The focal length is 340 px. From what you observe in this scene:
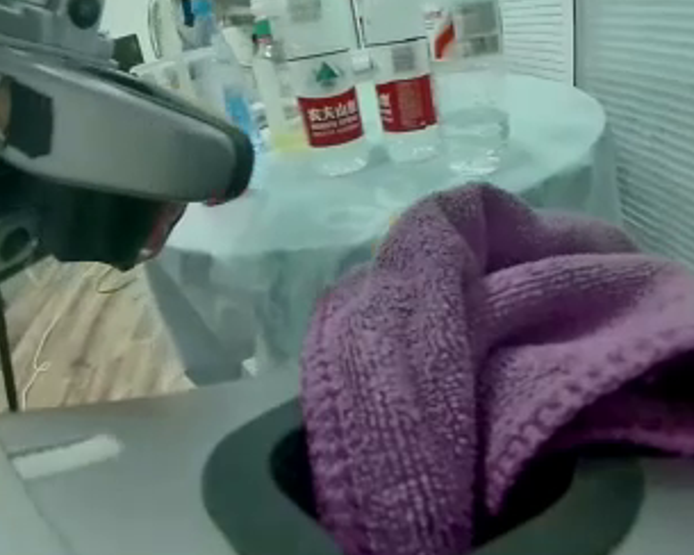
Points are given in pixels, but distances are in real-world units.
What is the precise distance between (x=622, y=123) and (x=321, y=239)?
65.3cm

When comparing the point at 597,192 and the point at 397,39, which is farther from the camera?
the point at 597,192

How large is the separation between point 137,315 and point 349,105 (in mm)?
1513

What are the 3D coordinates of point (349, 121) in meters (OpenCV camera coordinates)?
(-0.003, -0.160, 0.336)

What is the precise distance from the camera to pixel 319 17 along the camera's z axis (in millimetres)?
268

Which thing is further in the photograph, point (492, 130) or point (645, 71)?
point (645, 71)

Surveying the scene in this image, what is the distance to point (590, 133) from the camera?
1.067ft

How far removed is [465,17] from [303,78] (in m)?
0.17

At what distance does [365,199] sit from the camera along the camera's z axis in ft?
1.05

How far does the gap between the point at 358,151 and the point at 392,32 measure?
0.13 metres

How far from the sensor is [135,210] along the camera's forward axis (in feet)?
0.45

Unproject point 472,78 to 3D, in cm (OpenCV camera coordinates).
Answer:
(10.3, -16.9, 24.6)

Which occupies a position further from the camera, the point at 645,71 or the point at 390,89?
the point at 645,71

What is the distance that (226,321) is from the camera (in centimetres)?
34.6

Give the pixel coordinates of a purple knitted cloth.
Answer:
(499, 346)

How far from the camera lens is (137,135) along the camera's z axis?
3.75 inches

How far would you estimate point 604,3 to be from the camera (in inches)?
15.37

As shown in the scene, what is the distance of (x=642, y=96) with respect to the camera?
1.358 feet
